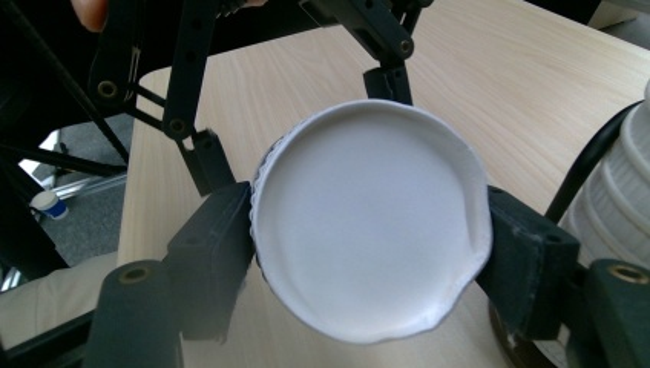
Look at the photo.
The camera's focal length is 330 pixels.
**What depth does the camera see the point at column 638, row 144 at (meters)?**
Maybe 0.108 m.

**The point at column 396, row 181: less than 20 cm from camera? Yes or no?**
yes

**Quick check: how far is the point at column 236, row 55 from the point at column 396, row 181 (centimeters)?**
They're about 48.5 cm apart.

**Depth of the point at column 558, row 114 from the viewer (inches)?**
I'd say 13.0 in.

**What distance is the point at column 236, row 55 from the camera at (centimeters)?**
Maybe 50.2 cm.

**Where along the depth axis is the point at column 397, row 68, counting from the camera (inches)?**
5.5 in or so.

